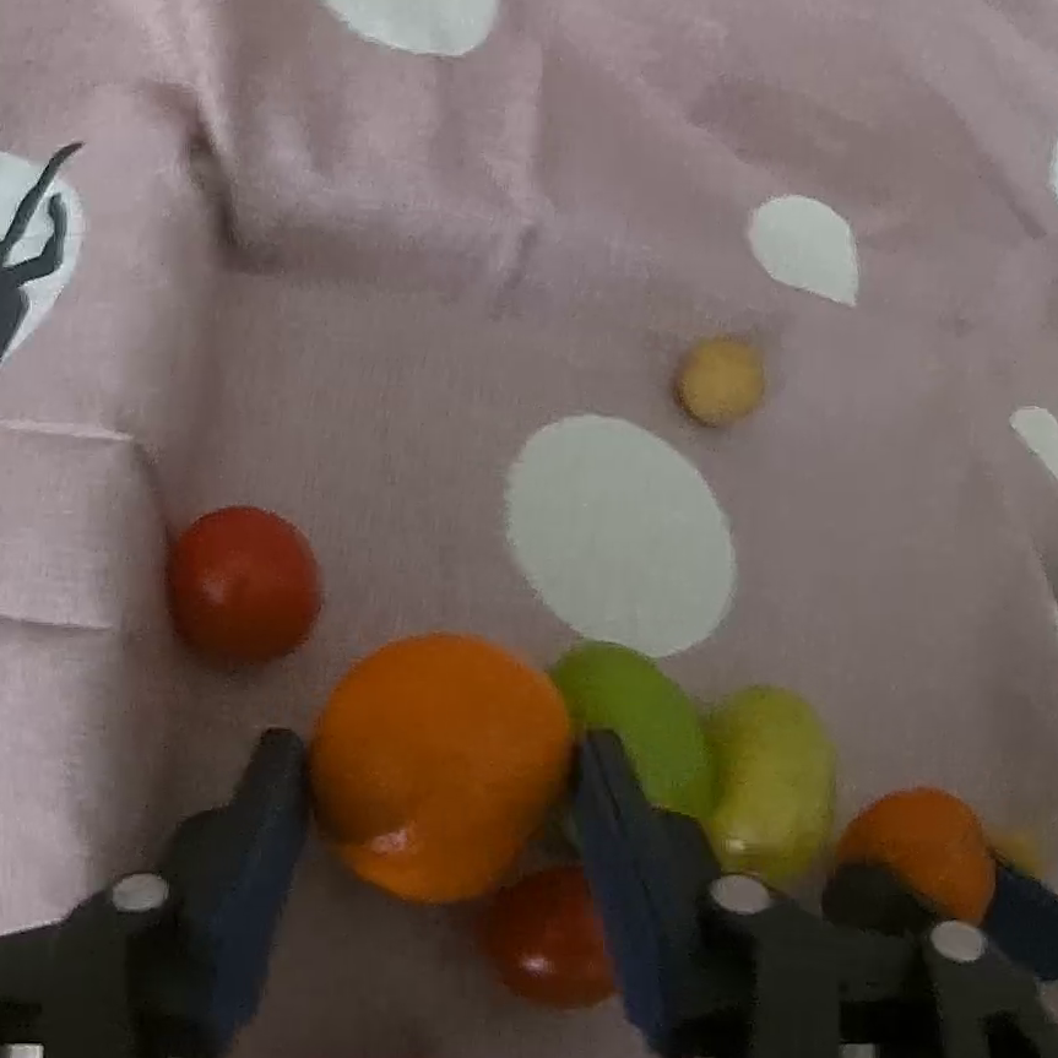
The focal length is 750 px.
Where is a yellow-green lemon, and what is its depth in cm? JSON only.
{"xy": [772, 786], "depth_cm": 13.4}
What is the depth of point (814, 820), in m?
0.135
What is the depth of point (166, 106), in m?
0.147
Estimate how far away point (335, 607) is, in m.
0.154
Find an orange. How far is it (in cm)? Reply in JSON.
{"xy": [441, 761], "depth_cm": 9.9}
